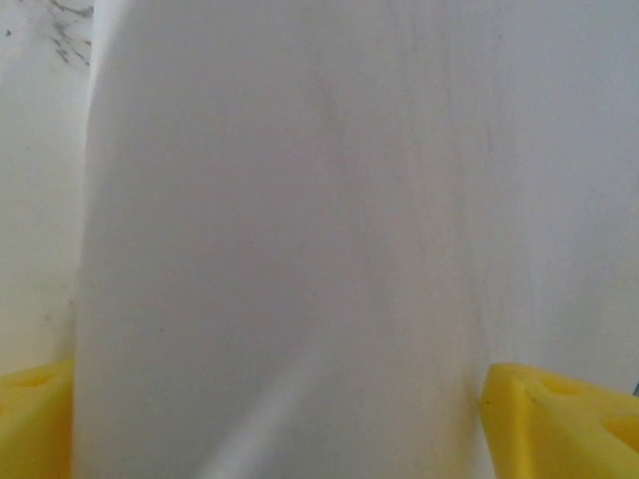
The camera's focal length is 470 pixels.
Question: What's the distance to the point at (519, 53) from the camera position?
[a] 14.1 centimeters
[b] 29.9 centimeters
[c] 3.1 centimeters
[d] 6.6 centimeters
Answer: [a] 14.1 centimeters

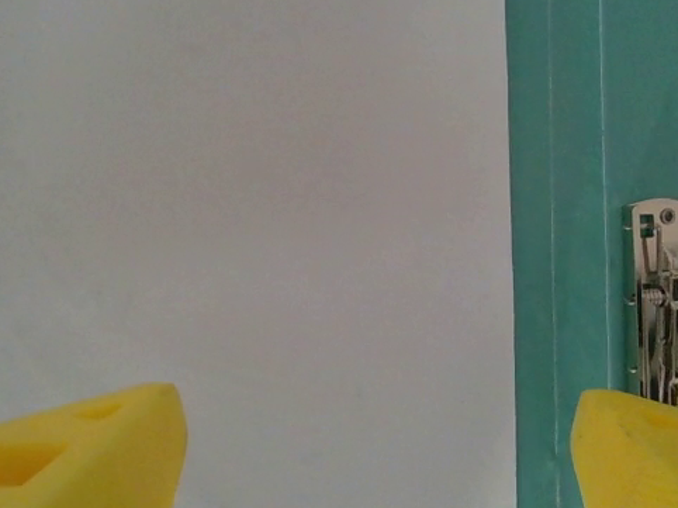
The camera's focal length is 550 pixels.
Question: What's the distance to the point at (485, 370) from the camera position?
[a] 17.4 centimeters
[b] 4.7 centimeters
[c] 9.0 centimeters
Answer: [a] 17.4 centimeters

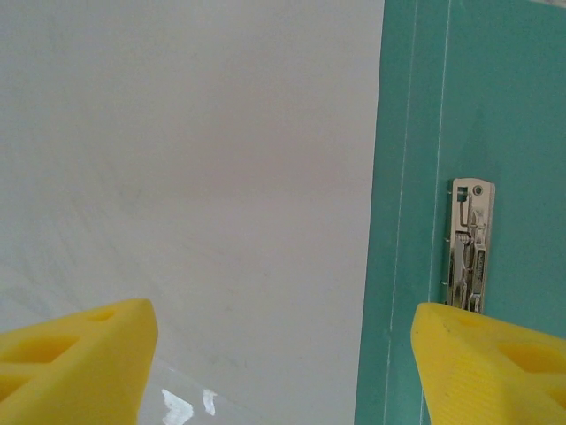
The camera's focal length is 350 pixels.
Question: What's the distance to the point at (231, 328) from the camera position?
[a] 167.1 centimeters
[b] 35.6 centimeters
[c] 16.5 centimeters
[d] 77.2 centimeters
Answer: [c] 16.5 centimeters

